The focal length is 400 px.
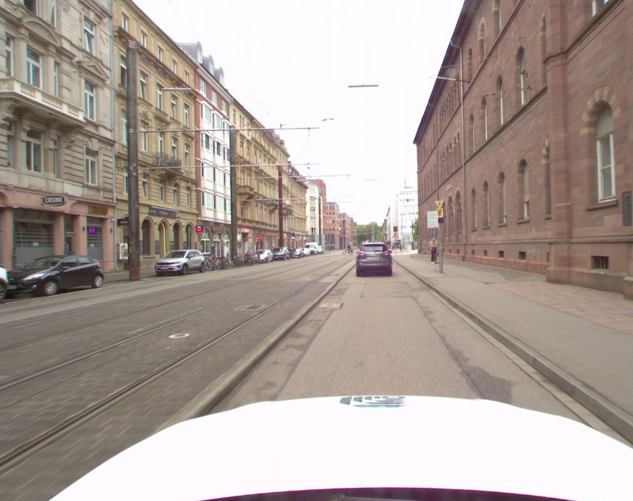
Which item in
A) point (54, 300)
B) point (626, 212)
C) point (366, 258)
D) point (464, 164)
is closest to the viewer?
point (626, 212)

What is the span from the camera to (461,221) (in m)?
32.7

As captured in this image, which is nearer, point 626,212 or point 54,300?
point 626,212

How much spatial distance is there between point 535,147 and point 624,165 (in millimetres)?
7459

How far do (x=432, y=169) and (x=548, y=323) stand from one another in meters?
42.0

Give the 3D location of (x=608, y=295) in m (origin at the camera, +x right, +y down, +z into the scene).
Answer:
(7.06, 1.08, 8.88)

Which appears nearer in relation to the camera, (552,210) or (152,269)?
(552,210)

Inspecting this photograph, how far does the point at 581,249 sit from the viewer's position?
36.3 ft

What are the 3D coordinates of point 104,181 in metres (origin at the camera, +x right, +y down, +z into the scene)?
(-12.70, -4.18, 26.37)

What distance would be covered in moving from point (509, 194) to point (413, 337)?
51.8ft

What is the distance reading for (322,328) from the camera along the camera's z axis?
7662 millimetres

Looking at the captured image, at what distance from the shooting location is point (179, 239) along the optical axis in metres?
36.0

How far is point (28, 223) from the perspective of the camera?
2139cm

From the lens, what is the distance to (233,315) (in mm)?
8869

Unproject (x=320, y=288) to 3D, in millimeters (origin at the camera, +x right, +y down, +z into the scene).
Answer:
(220, 1290, 14016)

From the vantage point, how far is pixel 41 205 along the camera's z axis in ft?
70.4

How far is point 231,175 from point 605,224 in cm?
4109

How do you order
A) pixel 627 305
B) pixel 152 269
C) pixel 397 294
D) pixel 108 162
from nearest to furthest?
pixel 627 305 < pixel 397 294 < pixel 108 162 < pixel 152 269

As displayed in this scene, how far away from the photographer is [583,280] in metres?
10.9

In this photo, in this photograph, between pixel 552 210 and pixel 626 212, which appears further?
pixel 552 210

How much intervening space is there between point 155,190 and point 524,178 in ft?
85.5

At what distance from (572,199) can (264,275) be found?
15658 millimetres

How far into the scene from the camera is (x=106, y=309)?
10834mm
